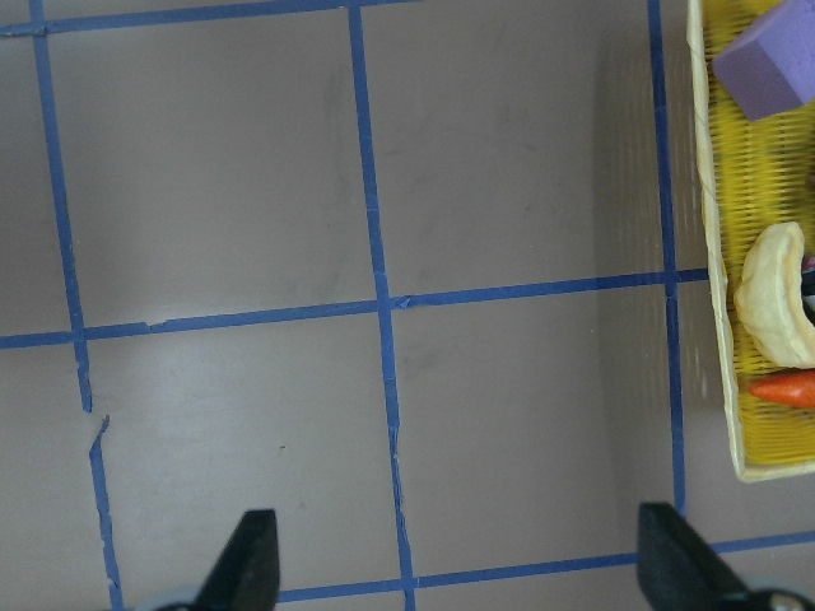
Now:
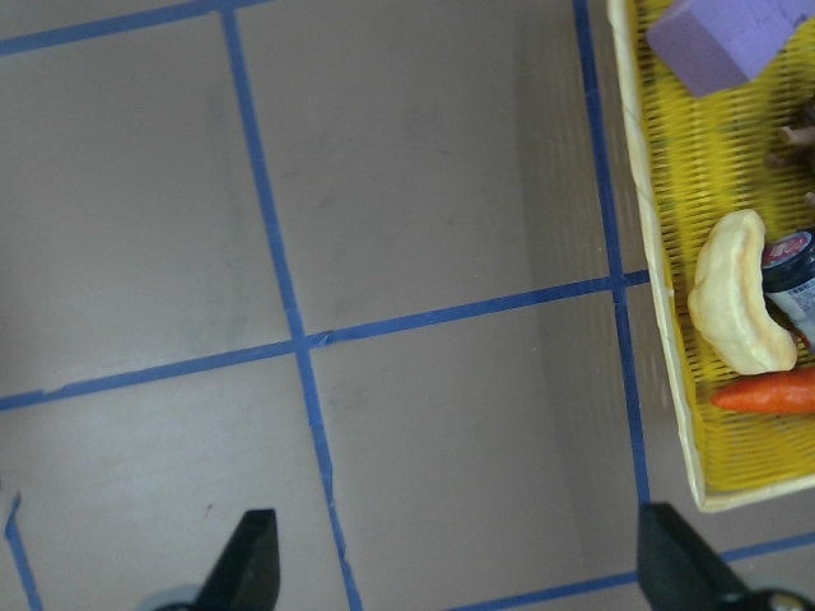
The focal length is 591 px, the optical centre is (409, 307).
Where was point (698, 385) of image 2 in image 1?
[738, 375]
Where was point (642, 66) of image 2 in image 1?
[706, 91]
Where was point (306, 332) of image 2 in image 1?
[390, 295]
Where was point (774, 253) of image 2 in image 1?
[812, 262]
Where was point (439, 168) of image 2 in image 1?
[523, 160]
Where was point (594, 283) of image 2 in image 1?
[649, 276]
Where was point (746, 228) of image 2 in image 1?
[790, 235]
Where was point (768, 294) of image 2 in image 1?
[804, 296]
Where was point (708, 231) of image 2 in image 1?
[754, 237]
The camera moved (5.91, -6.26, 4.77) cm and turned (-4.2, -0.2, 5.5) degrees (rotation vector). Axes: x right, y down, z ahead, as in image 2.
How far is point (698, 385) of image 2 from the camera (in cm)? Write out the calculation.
Same point in image 1: (738, 375)
Lens distortion: small
Without the rotation = (738, 375) rotated by (4.2, 0.2, -5.5) degrees = (742, 300)
Disparity in y = 300 − 385 = -85 px
Pixels from centre = 300 − 307 = -7 px
Depth = (focal length × move down − pixels from centre × move ahead) ÷ disparity = (591 × (-6.26) − (-7) × 4.77) ÷ (-85) = (-3699.66 − (-33.39)) ÷ (-85) = -3666.27 ÷ (-85) = 43.1 cm
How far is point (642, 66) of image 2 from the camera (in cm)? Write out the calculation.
Same point in image 1: (706, 91)
Lens distortion: small
Without the rotation = (706, 91) rotated by (4.2, 0.2, -5.5) degrees = (693, 11)
Disparity in y = 11 − 66 = -55 px
Pixels from centre = 11 − 307 = -296 px
Depth = (focal length × move down − pixels from centre × move ahead) ÷ disparity = (591 × (-6.26) − (-296) × 4.77) ÷ (-55) = (-3699.66 − (-1411.92)) ÷ (-55) = -2287.74 ÷ (-55) = 41.6 cm
